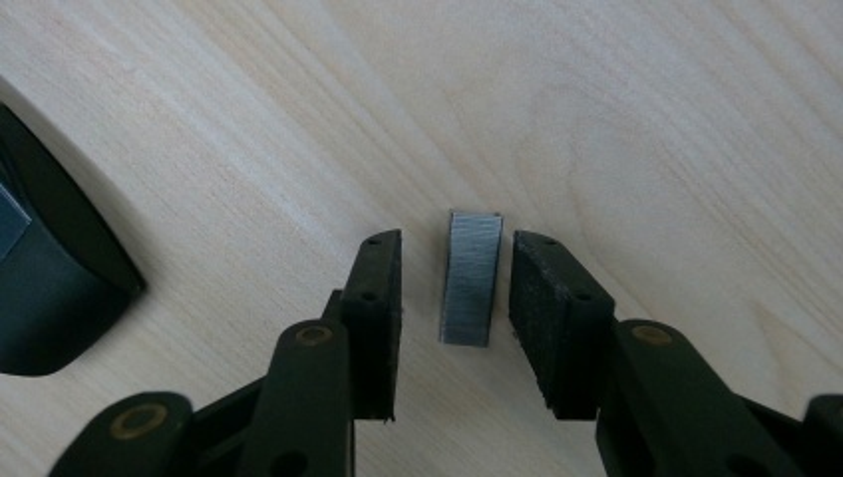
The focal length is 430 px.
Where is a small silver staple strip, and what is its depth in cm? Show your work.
Location: (476, 227)
Edge pixels: (464, 345), (477, 212)
Apparent size = √((477 − 464)² + (345 − 212)²) = 134 px
Real size ≈ 3.5 cm
Depth = focal length × real size ÷ apparent size = 430 × 3.5 ÷ 134 = 11.2 cm
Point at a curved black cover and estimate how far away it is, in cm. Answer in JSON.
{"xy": [72, 283], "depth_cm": 10.7}
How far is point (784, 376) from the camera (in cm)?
12.1
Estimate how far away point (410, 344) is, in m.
0.123
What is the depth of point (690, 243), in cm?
11.4
